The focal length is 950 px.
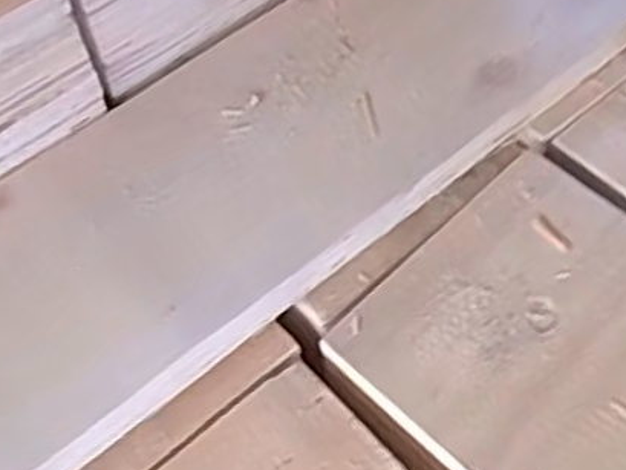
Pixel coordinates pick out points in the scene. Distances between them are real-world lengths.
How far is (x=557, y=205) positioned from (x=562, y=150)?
26mm

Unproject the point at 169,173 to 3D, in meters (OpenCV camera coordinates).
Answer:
(-0.043, -0.018, 0.284)

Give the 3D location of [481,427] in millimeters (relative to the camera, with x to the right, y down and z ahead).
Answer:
(44, 51, 248)

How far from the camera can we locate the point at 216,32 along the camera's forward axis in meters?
0.31

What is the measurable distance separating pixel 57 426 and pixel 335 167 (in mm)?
106

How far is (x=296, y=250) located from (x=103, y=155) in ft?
0.23

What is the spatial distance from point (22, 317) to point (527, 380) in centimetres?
13.9

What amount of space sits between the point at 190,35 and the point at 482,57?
0.09 m

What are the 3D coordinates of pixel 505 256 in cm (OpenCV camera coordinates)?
(5.6, 0.6, 27.6)

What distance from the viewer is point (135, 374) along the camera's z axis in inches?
9.79

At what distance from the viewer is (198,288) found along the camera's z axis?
260mm

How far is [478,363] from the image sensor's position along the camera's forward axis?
10.18 inches

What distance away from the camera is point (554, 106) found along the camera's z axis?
30.5cm

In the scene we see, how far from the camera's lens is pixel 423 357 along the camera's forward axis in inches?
10.26

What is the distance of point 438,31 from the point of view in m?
0.31

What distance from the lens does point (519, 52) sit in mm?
299

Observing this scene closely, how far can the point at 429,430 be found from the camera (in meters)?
0.25
